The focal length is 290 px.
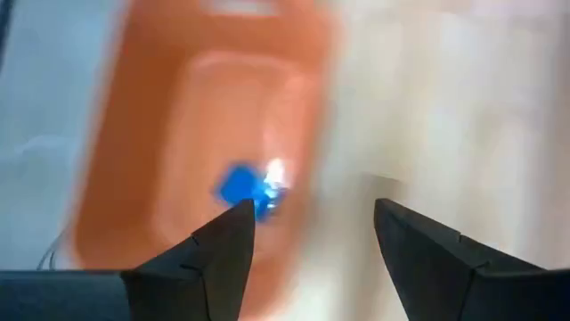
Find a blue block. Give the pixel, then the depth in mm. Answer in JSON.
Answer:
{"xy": [238, 186], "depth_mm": 233}

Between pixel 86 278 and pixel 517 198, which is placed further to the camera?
pixel 517 198

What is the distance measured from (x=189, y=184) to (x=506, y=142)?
0.871ft

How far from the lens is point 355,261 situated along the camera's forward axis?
0.776 ft

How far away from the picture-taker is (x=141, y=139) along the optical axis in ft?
0.786

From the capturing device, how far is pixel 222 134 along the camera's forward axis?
249 millimetres

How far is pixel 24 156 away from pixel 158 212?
0.149 m

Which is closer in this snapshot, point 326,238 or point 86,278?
point 86,278

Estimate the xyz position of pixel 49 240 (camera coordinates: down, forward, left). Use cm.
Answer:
(7.1, 26.4, 22.1)

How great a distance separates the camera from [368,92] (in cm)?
24.4

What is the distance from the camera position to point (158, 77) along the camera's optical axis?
24.3 cm

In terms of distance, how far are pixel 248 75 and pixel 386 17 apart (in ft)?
0.425

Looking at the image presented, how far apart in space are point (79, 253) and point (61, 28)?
22.8cm

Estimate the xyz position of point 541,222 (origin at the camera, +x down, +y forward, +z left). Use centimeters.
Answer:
(4.7, 22.6, -20.0)

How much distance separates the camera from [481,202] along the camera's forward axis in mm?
231

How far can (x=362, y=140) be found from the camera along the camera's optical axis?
0.242 meters

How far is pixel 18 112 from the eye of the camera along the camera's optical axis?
10.84 inches
